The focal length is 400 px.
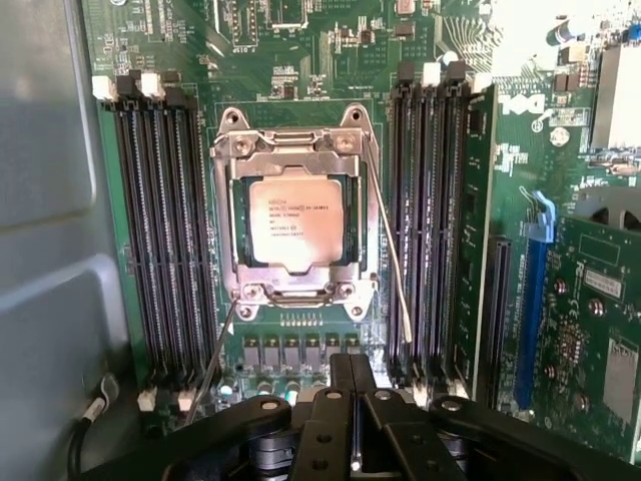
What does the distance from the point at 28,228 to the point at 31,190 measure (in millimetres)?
14

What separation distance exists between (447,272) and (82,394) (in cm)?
17.9

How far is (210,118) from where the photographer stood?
18.0 centimetres

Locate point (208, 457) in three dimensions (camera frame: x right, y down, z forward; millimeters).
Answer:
(-24, 45, 83)

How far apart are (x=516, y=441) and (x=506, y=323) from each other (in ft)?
0.424

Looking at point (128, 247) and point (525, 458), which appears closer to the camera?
point (525, 458)

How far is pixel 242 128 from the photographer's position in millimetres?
180

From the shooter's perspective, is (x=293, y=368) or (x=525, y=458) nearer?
(x=525, y=458)

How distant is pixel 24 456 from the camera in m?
0.142

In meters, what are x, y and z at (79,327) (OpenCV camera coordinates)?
(-0.107, 0.037, 0.175)

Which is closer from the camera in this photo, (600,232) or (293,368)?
(600,232)

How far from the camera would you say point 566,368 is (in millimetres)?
167

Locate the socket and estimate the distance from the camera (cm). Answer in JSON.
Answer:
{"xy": [241, 200], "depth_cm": 18.3}

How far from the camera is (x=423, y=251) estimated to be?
0.189 m

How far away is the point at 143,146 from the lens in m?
0.180

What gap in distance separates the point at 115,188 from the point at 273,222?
0.255 feet

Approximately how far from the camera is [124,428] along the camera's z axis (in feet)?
0.660

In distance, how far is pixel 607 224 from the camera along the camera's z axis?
0.147 m
